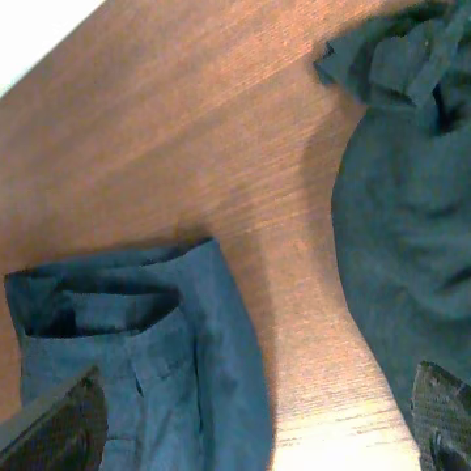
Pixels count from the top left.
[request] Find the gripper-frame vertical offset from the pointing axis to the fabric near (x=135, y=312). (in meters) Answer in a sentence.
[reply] It's 0.136 meters down in the gripper's frame.
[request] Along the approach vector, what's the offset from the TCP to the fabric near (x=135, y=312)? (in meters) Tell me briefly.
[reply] 0.214 meters more.
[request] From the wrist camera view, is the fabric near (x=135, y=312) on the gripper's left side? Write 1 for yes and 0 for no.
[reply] 1
